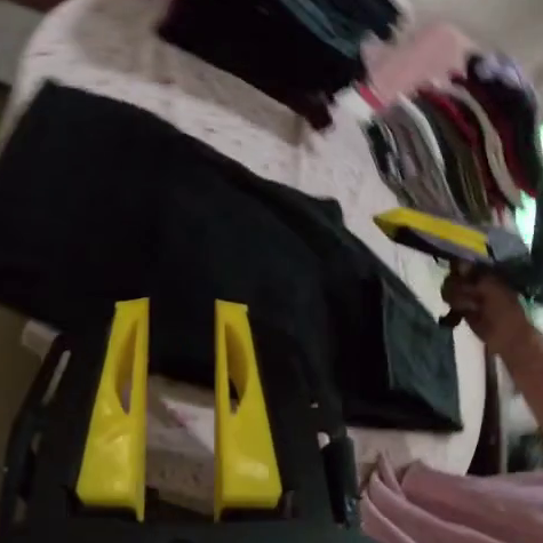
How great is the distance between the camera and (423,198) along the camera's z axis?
107.7 cm

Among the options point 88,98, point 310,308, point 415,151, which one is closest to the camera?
point 88,98

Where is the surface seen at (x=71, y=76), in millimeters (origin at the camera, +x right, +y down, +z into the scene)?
(-257, -288, 350)

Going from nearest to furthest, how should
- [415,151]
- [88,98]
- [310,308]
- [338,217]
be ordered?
[88,98] → [310,308] → [338,217] → [415,151]

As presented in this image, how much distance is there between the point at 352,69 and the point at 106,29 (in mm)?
557

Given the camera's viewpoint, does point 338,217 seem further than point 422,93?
No

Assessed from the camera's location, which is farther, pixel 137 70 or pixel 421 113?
pixel 421 113

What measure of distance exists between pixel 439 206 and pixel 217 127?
913mm

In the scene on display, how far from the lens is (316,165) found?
697 mm

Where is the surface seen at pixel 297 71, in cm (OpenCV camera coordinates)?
(8.4, -45.8, 68.5)

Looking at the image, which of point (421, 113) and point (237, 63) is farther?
point (421, 113)

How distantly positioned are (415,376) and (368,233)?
1.045ft

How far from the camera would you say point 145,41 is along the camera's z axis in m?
0.507

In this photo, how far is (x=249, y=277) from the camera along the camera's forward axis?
1.134 ft

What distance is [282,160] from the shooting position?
0.601 metres

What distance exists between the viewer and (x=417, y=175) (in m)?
1.000

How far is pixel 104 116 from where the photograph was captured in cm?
28.1

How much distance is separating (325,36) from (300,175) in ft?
1.164

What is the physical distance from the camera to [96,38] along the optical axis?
0.425 metres

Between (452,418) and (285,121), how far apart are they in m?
0.767

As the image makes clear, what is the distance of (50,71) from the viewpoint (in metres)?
0.330

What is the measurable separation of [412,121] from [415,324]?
2.503 feet

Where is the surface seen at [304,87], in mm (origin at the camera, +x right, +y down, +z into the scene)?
(100, -441, 730)
